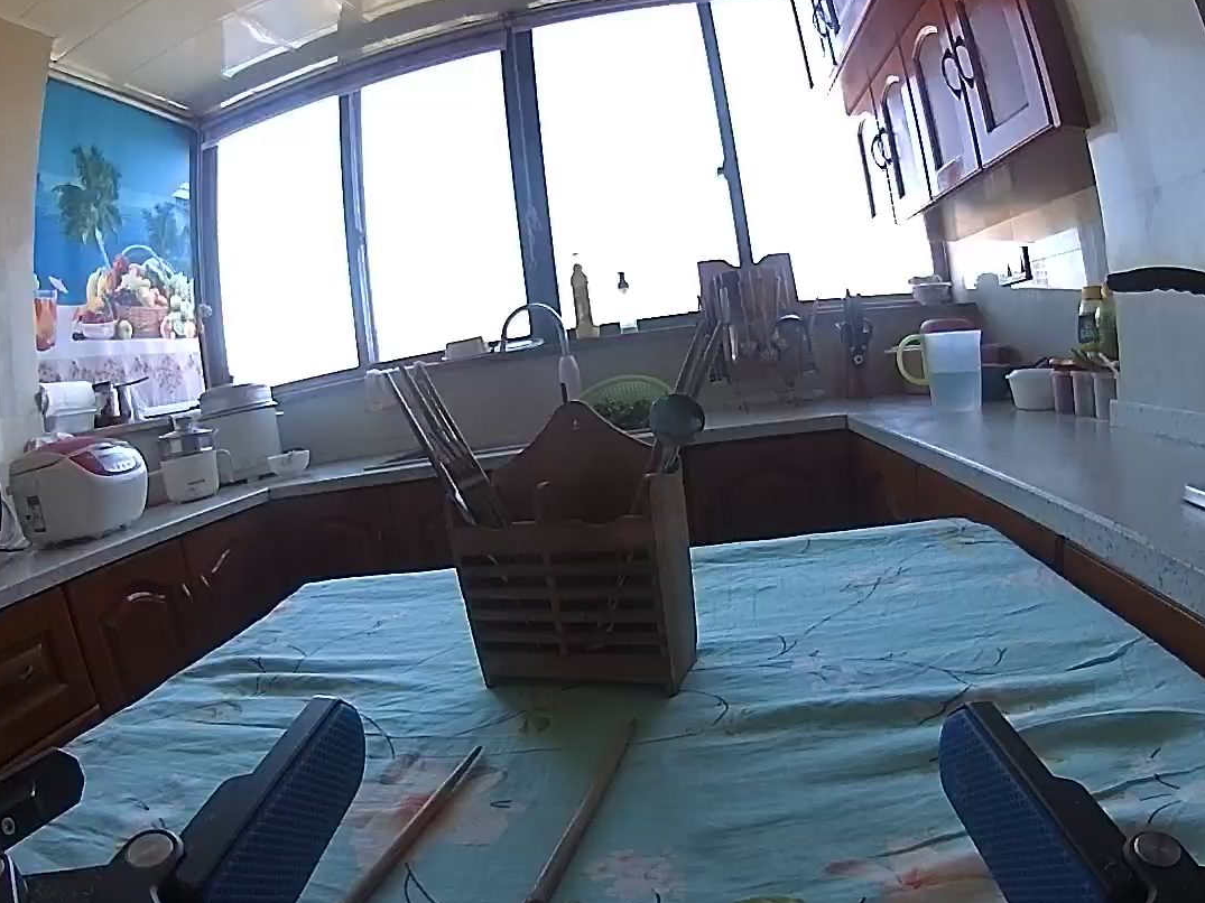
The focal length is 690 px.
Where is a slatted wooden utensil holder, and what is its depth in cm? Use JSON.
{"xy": [574, 595], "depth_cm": 40.1}
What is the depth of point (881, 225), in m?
1.853
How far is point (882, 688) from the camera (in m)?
0.356
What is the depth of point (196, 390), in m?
1.988
